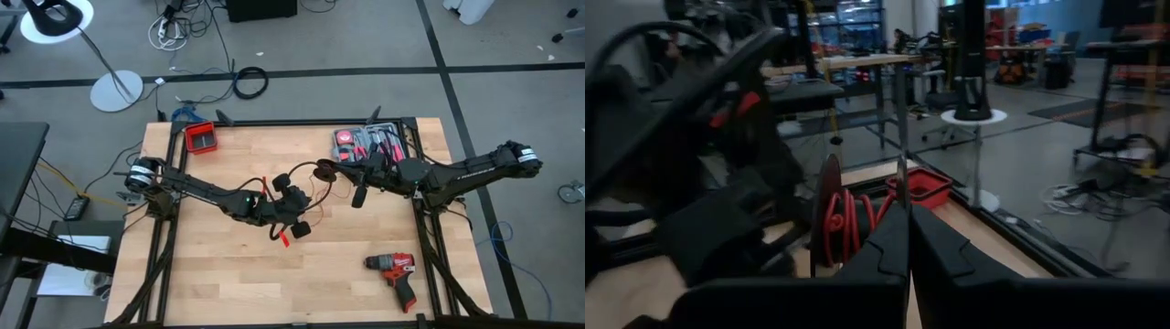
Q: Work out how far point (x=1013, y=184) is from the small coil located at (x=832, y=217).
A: The 3D distance between point (x=1013, y=184) and the small coil located at (x=832, y=217) comes to 8 ft.
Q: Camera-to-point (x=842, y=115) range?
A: The camera depth at point (x=842, y=115) is 10 ft.
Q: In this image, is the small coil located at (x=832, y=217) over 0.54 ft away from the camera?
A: no
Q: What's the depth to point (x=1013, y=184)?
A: In this image, the depth of point (x=1013, y=184) is roughly 8 ft.
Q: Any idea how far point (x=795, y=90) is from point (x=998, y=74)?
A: Point (x=998, y=74) lies at a distance from point (x=795, y=90) of about 18 ft.
